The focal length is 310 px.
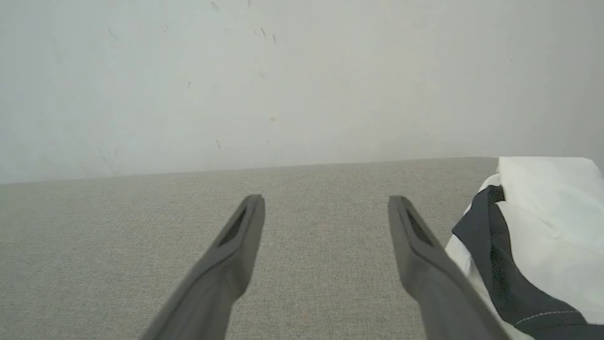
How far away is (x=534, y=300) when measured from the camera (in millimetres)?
198

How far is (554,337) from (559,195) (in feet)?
0.463

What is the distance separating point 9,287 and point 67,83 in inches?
18.79

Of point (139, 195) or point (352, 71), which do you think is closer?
point (139, 195)

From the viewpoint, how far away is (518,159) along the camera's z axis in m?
0.308

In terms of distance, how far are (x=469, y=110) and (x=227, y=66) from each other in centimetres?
48.4

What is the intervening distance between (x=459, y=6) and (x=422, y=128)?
0.231 metres

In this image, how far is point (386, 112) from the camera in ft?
2.024

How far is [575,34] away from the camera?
20.25 inches

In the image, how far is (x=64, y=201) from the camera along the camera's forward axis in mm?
475

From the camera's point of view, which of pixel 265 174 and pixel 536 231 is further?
pixel 265 174

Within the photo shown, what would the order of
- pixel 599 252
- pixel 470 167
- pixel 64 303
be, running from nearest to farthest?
pixel 599 252, pixel 64 303, pixel 470 167

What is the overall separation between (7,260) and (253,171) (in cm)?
30.4

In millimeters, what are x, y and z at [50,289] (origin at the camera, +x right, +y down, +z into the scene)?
(-236, 112, 307)

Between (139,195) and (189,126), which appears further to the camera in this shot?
(189,126)

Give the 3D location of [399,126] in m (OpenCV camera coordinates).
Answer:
(0.201, -0.091, 0.629)

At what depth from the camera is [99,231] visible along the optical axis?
1.260ft

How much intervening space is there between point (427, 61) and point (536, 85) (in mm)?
226

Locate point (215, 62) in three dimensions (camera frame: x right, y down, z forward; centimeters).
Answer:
(-16.4, -20.3, 60.1)

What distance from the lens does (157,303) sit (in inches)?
10.87

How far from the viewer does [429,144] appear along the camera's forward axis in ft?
2.104

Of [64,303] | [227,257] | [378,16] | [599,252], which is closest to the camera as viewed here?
[227,257]

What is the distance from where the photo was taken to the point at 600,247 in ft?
0.739
